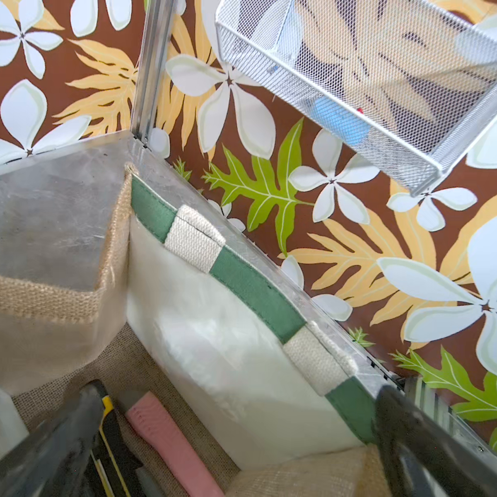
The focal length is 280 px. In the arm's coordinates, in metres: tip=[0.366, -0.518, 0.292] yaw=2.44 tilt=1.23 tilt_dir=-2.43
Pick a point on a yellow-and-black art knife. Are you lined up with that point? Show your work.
Yellow-and-black art knife: pixel (112, 435)
Spot straight below the gripper: (131, 472)
Error right in the image ≈ -0.026 m
Error up in the image ≈ 0.026 m
Image right, in the arm's axes = (cos(yaw), sin(yaw)) = (cos(2.44), sin(2.44)) = (-0.764, 0.645)
Image up, in the arm's axes = (-sin(yaw), cos(yaw)) = (-0.645, -0.764)
Move = error right · image right + error up · image up = -0.026 · (-0.764, 0.645) + 0.026 · (-0.645, -0.764) = (0.003, -0.037) m
New position = tip + move = (0.366, -0.518) + (0.003, -0.037) = (0.369, -0.555) m
Distance to move = √(0.003² + (-0.037)²) = 0.037 m
Lined up (within 0.02 m)? 0.037 ≥ 0.02, so no
